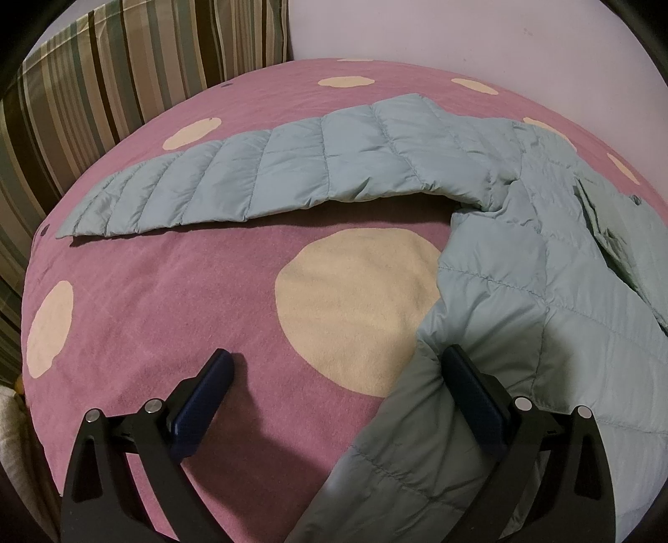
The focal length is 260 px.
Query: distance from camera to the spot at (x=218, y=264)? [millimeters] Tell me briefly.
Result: 137 mm.
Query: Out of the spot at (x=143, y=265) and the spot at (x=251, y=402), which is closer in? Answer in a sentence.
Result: The closer one is the spot at (x=251, y=402).
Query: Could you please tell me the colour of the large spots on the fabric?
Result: The large spots are a pale yellow or cream colour.
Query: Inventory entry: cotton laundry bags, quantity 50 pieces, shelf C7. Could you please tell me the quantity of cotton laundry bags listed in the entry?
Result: The entry lists 50 pieces.
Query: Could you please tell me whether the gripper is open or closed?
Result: The gripper is open, with a wide gap between its two fingers.
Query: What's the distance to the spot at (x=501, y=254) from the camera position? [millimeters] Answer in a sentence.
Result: That's 109 mm.
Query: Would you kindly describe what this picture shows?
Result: A dark two-fingered gripper is held over a quilted, padded garment lying on spotted fabric, with striped fabric at the upper left.
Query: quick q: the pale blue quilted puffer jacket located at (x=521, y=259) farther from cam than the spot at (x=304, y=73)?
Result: no
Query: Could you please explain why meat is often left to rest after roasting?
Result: Resting lets the juices settle back through the meat, so less is lost when it is carved.
